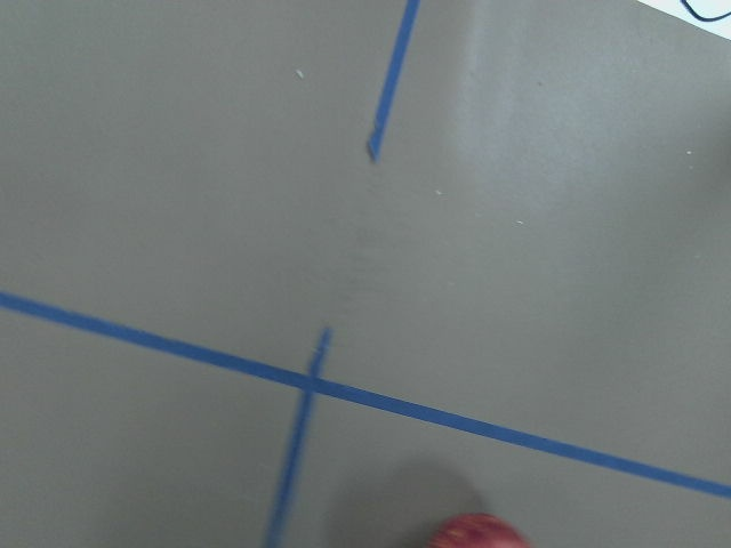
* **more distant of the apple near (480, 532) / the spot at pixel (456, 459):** the spot at pixel (456, 459)
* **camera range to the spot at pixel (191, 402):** 347 mm
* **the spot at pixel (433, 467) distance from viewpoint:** 372 mm
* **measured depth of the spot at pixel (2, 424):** 325 mm
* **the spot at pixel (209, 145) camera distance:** 368 mm
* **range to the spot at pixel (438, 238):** 391 mm
